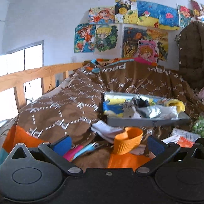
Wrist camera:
**Question:** From the camera, how far is the orange cup at pixel [127, 141]? Use a full sentence.
**Answer:** The orange cup at pixel [127, 141] has a depth from the camera of 247 millimeters.

**Question:** Any idea how far the white sock at pixel [106, 130] is from pixel [15, 64]? Use a full sentence.
**Answer:** Between the white sock at pixel [106, 130] and pixel [15, 64], the distance is 2081 millimeters.

**Question:** How far off is pixel [125, 55] from whoever took this picture? Tell me briefly.
**Answer:** The picture puts pixel [125, 55] at a depth of 1222 millimeters.

**Question:** How far away from the viewer does the wooden bed rail at pixel [21, 81] sit? Use a full sentence.
**Answer:** By my estimate, the wooden bed rail at pixel [21, 81] is 394 millimeters from the camera.

**Question:** Find which of the yellow sock at pixel [176, 105] and the brown coat at pixel [197, 52] lies farther from the camera. Use a full sentence.
**Answer:** Depth comparison of the yellow sock at pixel [176, 105] and the brown coat at pixel [197, 52]: the farther is the brown coat.

**Question:** Estimate the camera's range to the grey tray at pixel [147, 121]. Use a full sentence.
**Answer:** The grey tray at pixel [147, 121] has a depth from the camera of 385 millimeters.

